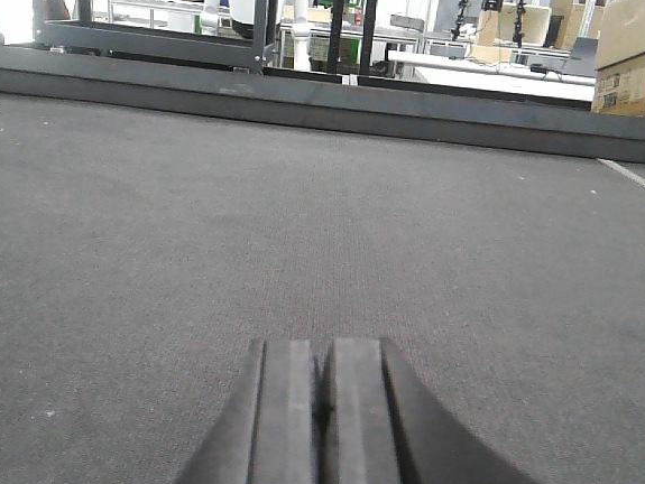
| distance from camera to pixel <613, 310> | 18.1 inches |
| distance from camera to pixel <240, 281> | 17.6 inches |
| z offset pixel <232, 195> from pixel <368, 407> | 21.0 inches |
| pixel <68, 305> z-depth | 15.3 inches |
